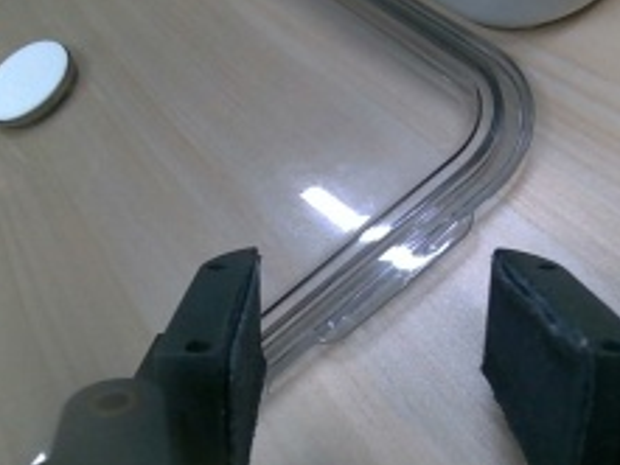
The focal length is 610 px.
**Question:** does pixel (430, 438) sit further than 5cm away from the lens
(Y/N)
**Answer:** Y

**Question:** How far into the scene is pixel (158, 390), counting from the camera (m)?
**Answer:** 0.070m

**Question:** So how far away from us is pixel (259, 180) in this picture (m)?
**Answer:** 0.161m

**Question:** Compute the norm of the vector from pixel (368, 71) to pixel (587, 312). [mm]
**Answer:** 106mm

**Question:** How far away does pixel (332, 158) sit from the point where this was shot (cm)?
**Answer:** 15.6cm

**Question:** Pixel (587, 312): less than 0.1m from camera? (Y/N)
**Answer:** Y

